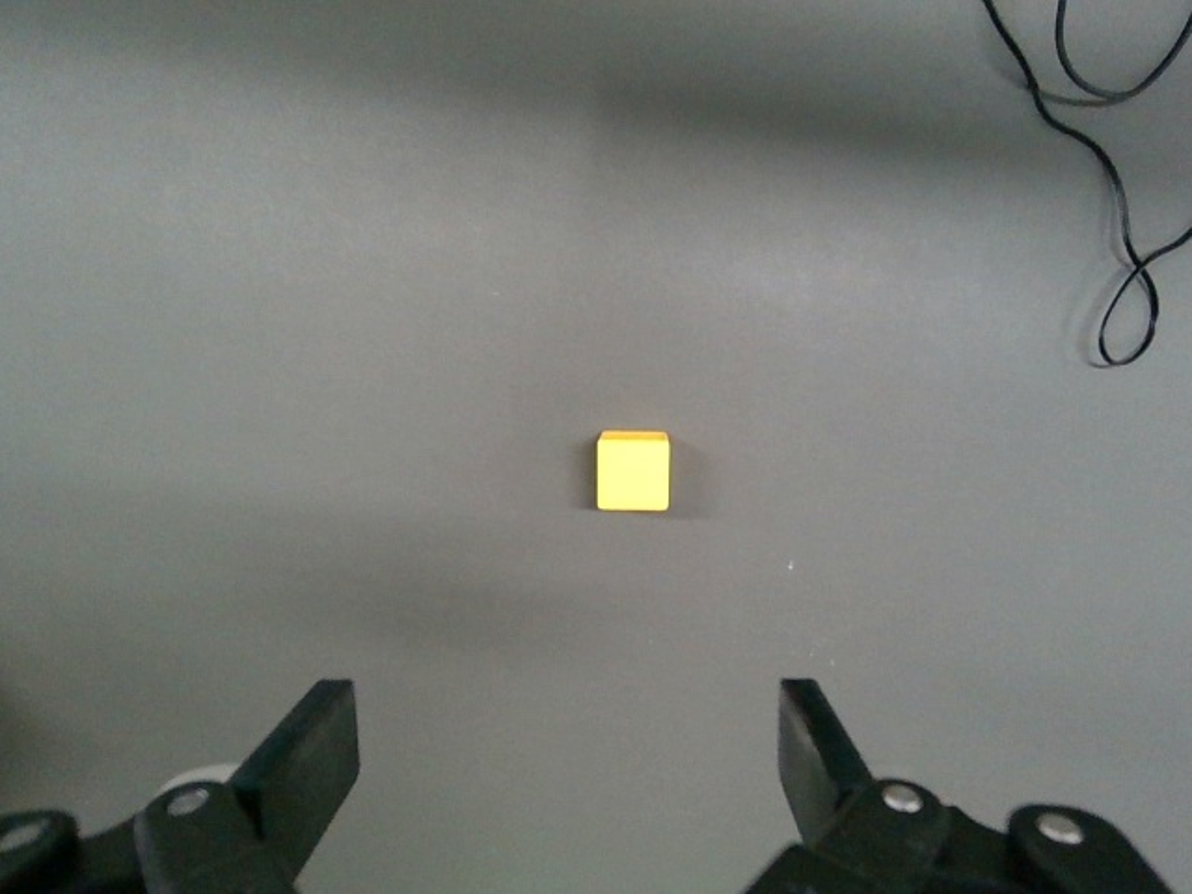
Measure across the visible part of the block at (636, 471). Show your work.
True size ~ 5.1 cm
Endpoints: (596, 471), (669, 471)
Size in the image = 669 - 596 = 73 px
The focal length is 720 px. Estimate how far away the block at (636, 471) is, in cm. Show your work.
Depth = focal length * true size / size in the image = 720 * 5.1 / 73 = 50.3 cm
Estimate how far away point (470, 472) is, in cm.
56.3
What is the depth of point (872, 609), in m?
0.564
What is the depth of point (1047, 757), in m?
0.575
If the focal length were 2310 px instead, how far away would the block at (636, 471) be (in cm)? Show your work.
Depth = focal length * true size / size in the image = 2310 * 5.1 / 73 = 161.4 cm
